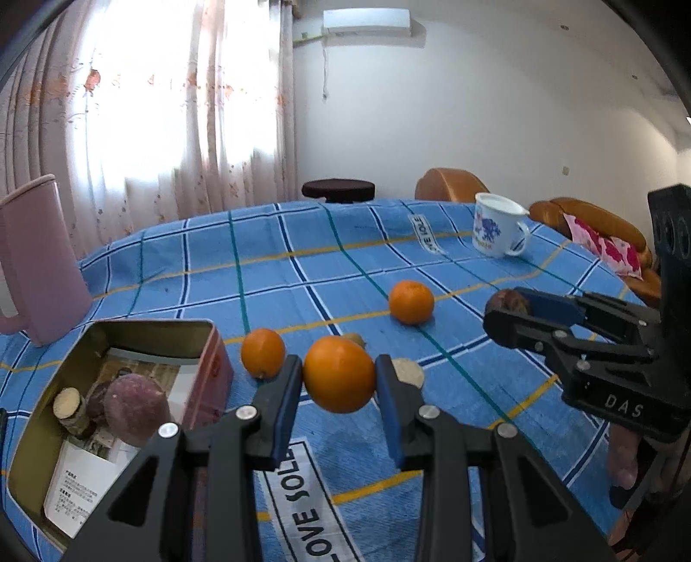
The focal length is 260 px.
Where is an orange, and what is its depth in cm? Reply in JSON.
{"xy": [339, 379], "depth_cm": 10.7}
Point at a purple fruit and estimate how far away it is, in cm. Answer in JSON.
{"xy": [135, 404], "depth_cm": 11.5}
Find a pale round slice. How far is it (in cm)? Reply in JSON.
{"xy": [409, 371], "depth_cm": 16.8}
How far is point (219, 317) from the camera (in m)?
0.26
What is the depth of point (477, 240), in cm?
42.8
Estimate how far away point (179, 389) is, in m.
0.17
